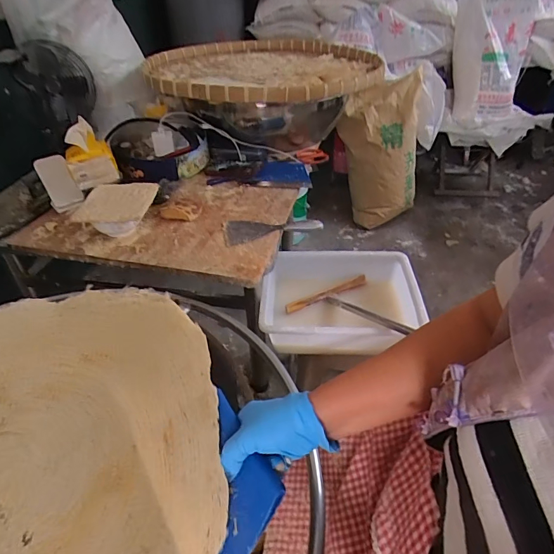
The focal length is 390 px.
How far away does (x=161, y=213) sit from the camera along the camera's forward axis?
93.8 cm

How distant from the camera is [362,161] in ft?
5.573

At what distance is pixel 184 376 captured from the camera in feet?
1.598

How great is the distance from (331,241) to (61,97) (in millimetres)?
1226

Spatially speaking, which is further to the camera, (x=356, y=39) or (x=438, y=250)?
(x=438, y=250)

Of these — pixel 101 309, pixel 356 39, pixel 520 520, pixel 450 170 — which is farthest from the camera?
pixel 450 170

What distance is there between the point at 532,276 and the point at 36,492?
1.747ft

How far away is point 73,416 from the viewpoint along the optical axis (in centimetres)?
51.0

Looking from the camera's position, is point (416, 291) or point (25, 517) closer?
point (25, 517)

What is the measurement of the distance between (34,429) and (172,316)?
217 millimetres

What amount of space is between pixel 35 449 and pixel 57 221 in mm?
600

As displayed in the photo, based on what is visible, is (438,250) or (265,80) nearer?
(265,80)

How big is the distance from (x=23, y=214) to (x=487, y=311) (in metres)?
1.059

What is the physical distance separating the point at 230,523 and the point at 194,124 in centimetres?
114.8

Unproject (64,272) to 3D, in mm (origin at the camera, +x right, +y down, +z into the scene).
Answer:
(-568, -11, 1055)

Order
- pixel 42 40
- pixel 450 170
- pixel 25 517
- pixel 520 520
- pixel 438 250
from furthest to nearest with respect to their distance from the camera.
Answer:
pixel 450 170
pixel 438 250
pixel 42 40
pixel 25 517
pixel 520 520

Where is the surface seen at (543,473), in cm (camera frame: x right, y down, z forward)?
(14.5, 10.7, 21.4)

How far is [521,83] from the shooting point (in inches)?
69.62

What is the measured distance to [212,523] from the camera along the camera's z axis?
0.383 metres

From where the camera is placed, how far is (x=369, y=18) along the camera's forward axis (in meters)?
1.489

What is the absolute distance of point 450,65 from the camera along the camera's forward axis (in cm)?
179.4

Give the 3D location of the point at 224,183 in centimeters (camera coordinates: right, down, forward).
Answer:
(-14.4, -25.4, 107.1)

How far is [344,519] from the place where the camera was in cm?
52.7
